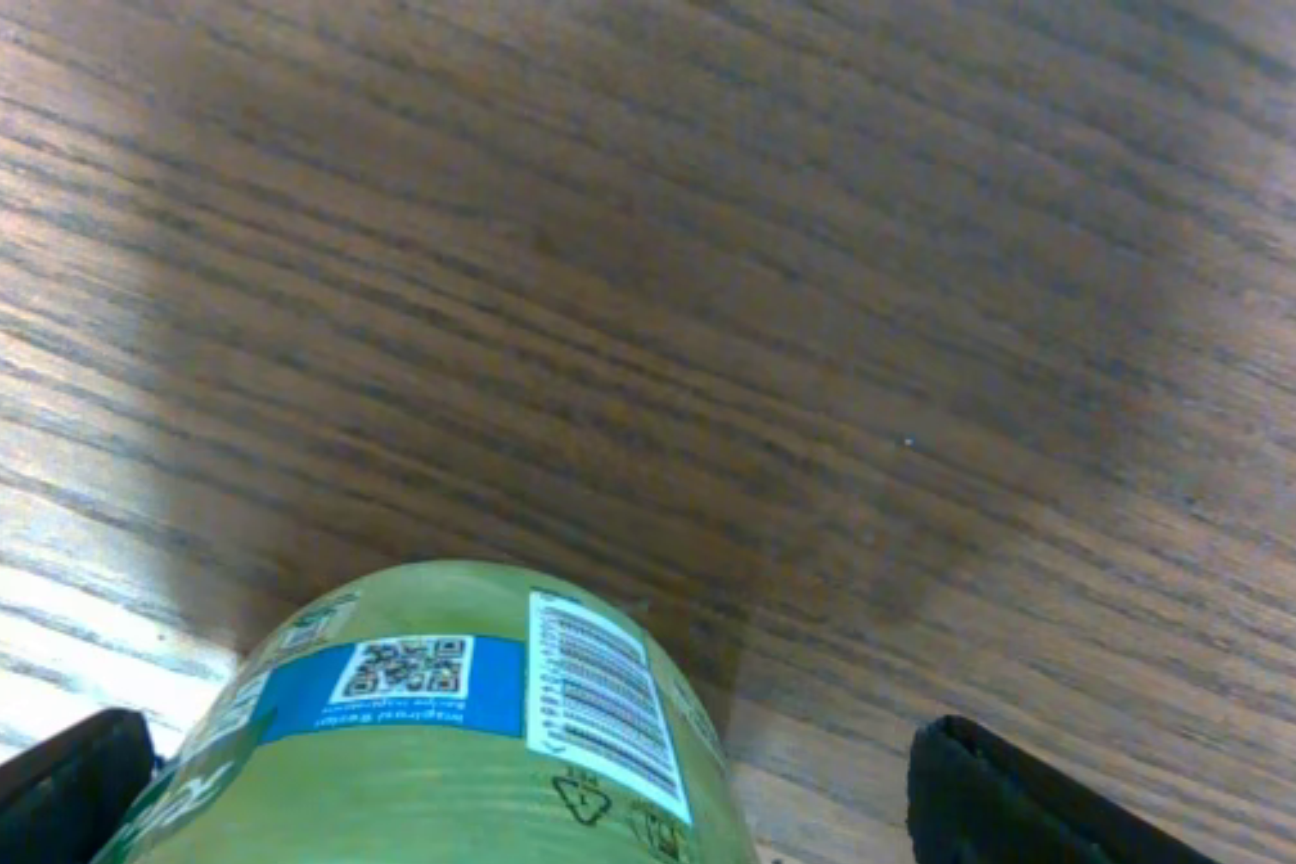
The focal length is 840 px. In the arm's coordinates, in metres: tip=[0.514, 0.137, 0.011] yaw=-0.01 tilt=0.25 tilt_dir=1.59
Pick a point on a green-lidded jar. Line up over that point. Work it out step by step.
Green-lidded jar: pixel (448, 770)
Where the gripper would land: (524, 675)
Offset right in the picture: about -0.005 m
Offset up in the picture: about 0.016 m, ignoring height (the point only appears below the landing spot because of the viewpoint)
Picture right, in the arm's axes = (cos(yaw), sin(yaw)) = (cos(-0.01), sin(-0.01)) = (1.000, -0.010)
Picture up, in the arm's axes = (-sin(yaw), cos(yaw)) = (0.010, 1.000)
Move = offset right * picture right + offset up * picture up = -0.005 * (1.000, -0.010) + 0.016 * (0.010, 1.000) = (-0.005, 0.016) m
Target = tip + move = (0.514, 0.137) + (-0.005, 0.016) = (0.509, 0.153) m
Length of the move = sqrt((-0.005)^2 + 0.016^2) = 0.017 m
Lined up before moving (within 0.02 m)? 0.017 < 0.02, so yes
